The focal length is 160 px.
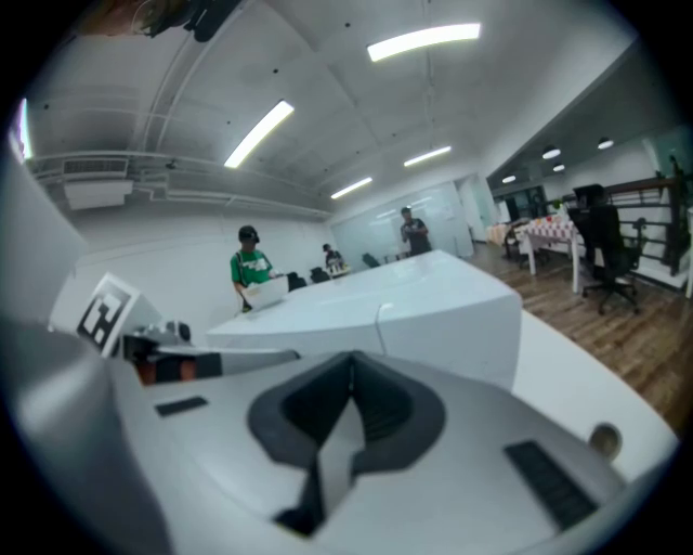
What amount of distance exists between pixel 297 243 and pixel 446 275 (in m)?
4.530

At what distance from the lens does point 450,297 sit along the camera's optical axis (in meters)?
0.105

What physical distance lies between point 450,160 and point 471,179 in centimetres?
85.8

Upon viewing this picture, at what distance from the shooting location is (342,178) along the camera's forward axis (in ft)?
15.884

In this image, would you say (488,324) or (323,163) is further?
(323,163)

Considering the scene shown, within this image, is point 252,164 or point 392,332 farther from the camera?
point 252,164

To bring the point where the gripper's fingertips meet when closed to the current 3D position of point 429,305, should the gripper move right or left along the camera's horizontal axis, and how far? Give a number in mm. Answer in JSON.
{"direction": "right", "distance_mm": 62}

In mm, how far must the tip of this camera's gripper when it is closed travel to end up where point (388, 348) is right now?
35

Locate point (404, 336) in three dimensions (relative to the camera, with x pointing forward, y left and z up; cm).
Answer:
(10.7, -3.7, -4.5)

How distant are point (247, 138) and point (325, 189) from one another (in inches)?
151.94

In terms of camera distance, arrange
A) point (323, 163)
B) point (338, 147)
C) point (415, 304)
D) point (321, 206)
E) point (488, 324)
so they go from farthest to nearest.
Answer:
point (321, 206)
point (323, 163)
point (338, 147)
point (415, 304)
point (488, 324)

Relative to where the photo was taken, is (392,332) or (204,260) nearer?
(392,332)

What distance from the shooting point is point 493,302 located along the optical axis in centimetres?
8.1

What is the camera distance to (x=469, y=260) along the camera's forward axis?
373.9 cm

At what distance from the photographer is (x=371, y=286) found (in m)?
0.220

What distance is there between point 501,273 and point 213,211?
550.1 centimetres

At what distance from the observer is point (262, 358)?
104mm

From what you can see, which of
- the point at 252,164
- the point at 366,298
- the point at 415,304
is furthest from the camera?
the point at 252,164

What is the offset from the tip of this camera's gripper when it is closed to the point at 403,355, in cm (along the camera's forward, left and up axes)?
(0.3, -4.5, -0.8)

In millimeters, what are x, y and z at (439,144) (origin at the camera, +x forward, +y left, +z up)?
(3610, -2498, 3639)

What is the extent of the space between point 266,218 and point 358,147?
3032mm

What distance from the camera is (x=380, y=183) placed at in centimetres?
484.1

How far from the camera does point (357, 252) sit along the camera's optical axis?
5.511 metres

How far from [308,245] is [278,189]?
5.779ft

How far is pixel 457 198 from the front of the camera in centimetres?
404.2

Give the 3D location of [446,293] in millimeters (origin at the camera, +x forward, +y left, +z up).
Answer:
(115, -73, -16)

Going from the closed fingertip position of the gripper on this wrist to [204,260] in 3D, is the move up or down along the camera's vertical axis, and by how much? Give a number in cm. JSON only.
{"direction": "up", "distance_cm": 25.3}
